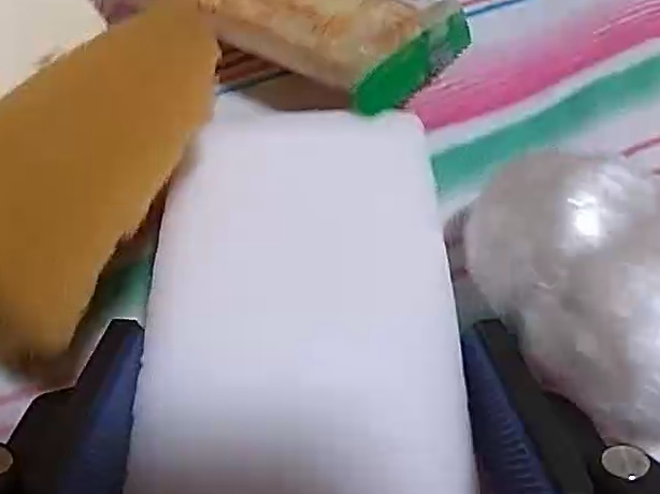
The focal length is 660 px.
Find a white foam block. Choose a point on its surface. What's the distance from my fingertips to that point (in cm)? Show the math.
Where the fingertips would meet: at (307, 338), depth ≈ 12.9 cm
White foam block: at (303, 397), depth ≈ 10.0 cm
Forward = object depth - fingertip depth = 10.0 - 12.9 = -2.9 cm
Right of the fingertips ≈ -0.1 cm
Down from the fingertips ≈ 0.2 cm
Distance = √(forward² + right² + down²) = √((-2.9)² + (-0.1)² + 0.2²) = 2.9 cm
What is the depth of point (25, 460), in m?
0.074
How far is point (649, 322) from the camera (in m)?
0.085
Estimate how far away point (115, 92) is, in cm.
11.4
